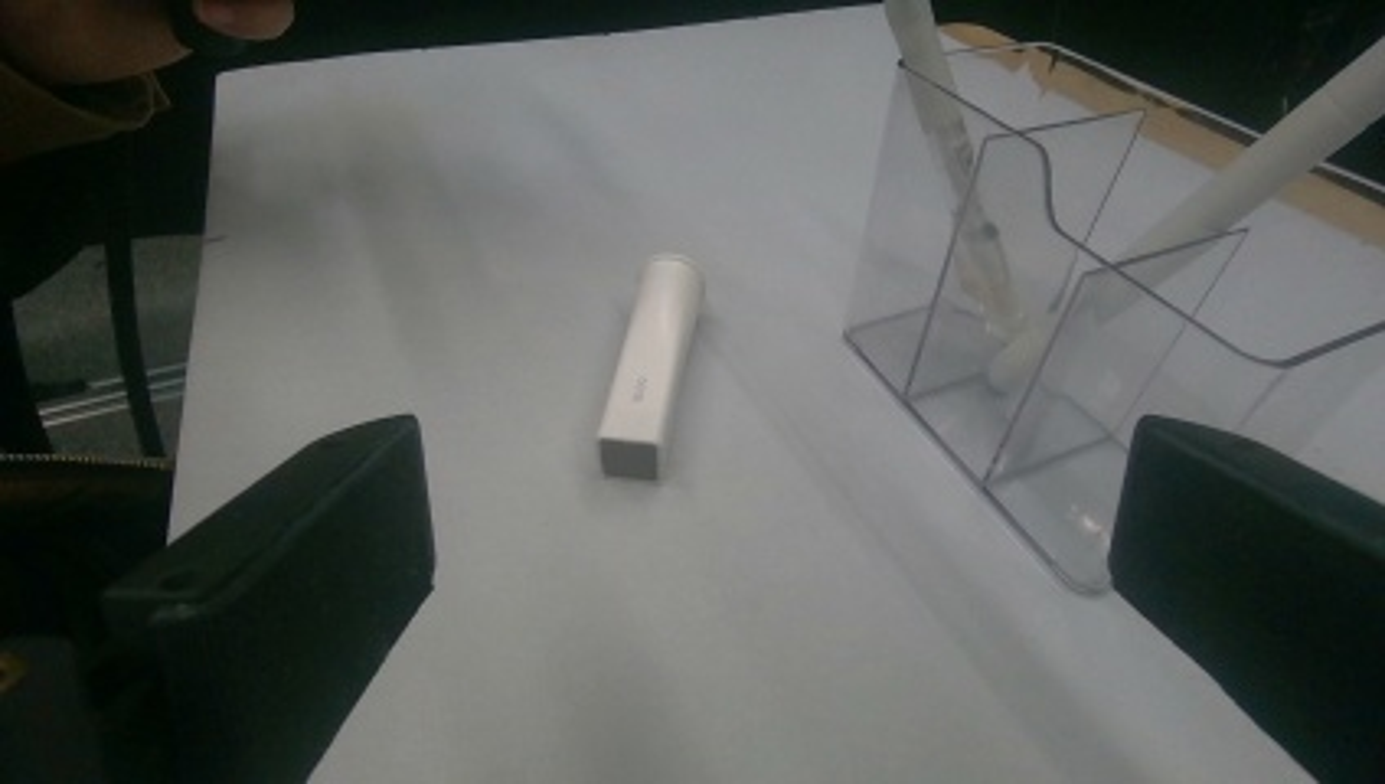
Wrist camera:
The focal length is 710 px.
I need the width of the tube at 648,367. 0.021 m.
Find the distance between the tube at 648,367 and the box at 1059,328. 0.116 m.
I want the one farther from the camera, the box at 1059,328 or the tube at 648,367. The tube.
